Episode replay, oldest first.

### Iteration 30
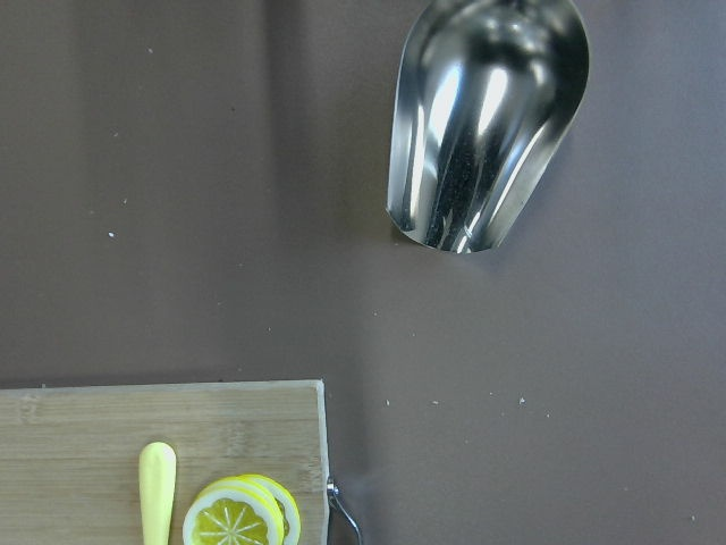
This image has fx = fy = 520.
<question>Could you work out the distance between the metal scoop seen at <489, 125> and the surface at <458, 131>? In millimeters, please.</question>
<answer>17 millimeters</answer>

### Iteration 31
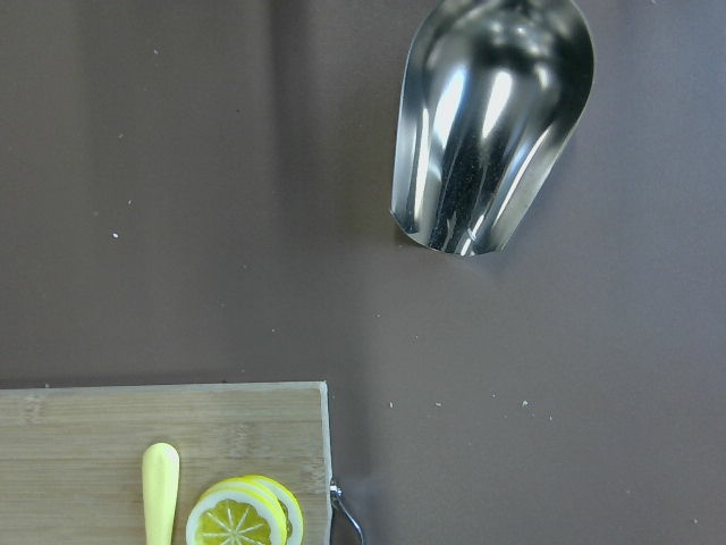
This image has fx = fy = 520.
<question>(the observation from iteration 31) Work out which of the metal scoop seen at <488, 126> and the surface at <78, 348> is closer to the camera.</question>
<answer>The metal scoop seen at <488, 126></answer>
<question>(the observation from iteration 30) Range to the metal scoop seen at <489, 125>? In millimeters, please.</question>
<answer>289 millimeters</answer>
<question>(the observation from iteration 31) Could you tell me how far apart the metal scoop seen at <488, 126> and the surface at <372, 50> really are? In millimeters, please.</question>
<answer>89 millimeters</answer>
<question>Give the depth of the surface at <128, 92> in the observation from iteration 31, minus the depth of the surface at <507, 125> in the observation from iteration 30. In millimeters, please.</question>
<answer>49 millimeters</answer>
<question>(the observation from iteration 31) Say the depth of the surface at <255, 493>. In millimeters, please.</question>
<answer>307 millimeters</answer>
